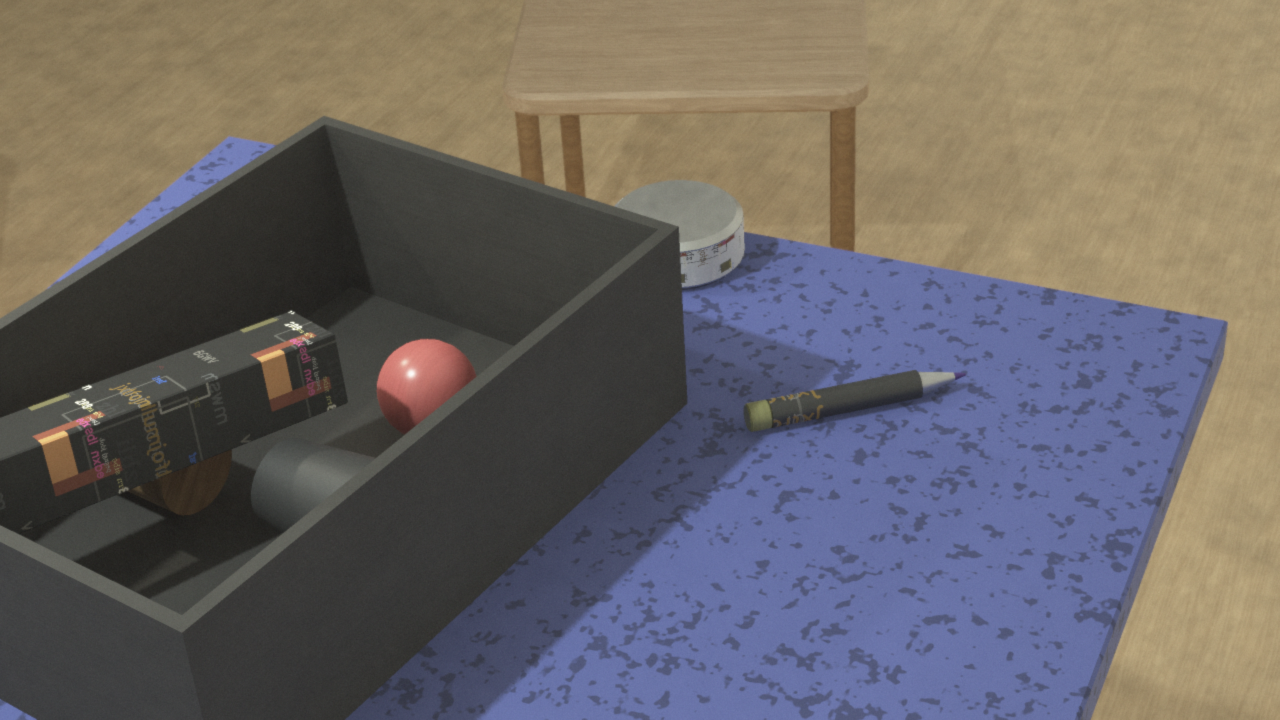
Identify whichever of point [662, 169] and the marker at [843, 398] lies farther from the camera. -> point [662, 169]
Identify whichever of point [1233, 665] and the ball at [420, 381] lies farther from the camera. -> point [1233, 665]
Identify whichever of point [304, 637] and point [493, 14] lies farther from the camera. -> point [493, 14]
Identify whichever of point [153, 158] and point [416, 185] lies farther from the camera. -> point [153, 158]
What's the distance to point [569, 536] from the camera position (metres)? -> approx. 1.10 meters
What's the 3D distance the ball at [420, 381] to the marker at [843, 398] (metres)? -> approx. 0.24 meters
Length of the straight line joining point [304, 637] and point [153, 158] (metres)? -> approx. 2.49 meters
